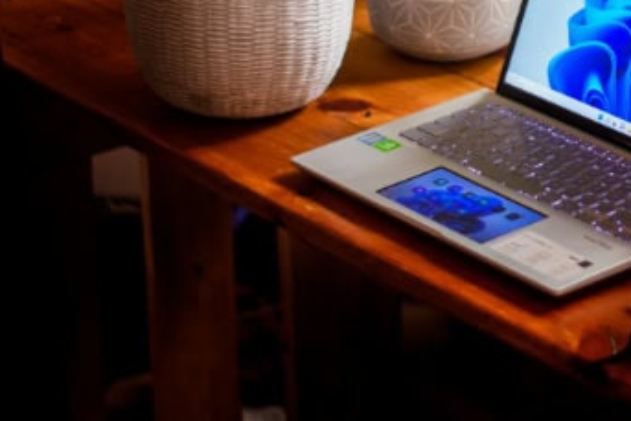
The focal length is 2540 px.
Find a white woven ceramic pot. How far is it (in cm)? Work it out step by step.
Pixel: (240, 11)
Edges: (127, 15), (354, 8)
Size in the image = sqrt((354 - 127)^2 + (15 - 8)^2) = 227 px
Actual size ≈ 18.3 cm
Depth = focal length * actual size / size in the image = 2540 * 18.3 / 227 = 204.8 cm
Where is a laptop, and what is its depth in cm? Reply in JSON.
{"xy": [609, 100], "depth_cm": 203.3}
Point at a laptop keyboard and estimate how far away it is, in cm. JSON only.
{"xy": [562, 171], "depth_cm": 198.2}
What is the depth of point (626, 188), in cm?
195.4
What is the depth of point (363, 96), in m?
2.155
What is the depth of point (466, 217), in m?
1.910
